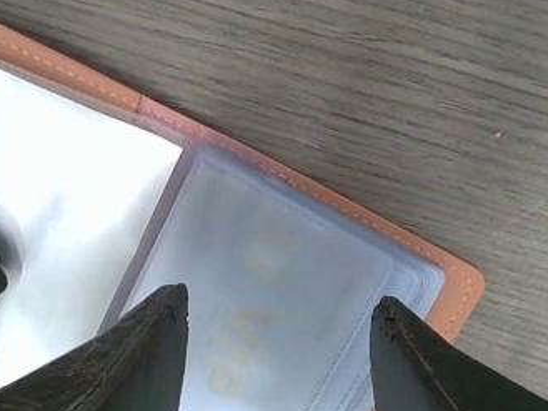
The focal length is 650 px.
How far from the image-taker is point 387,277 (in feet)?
0.552

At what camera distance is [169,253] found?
177mm

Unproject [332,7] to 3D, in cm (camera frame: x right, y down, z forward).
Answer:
(1.5, -4.9, 16.3)

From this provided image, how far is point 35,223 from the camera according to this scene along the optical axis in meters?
0.180

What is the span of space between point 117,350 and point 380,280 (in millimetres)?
82

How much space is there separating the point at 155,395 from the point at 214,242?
63mm

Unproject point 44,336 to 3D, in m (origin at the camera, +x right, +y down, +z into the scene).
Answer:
(-0.066, 0.038, 0.187)

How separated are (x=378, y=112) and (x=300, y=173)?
0.083 feet

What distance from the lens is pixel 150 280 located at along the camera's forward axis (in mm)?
179

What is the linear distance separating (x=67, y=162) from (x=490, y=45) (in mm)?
113

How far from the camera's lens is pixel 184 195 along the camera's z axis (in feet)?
0.572

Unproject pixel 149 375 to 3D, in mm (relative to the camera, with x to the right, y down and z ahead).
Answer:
(-21, 29, 111)

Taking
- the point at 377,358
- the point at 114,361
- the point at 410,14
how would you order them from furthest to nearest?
the point at 410,14, the point at 377,358, the point at 114,361

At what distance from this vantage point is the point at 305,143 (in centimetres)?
16.9

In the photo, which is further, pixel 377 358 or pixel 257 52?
pixel 257 52

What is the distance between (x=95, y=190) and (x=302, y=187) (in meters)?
0.056

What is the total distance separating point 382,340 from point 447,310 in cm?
4.8

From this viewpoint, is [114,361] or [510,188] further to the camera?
[510,188]

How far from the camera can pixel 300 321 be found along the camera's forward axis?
172mm

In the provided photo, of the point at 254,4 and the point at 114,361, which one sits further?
the point at 254,4

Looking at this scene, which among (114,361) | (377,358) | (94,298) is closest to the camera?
(114,361)

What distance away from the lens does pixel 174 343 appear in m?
0.136

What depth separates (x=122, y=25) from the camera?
6.77 inches
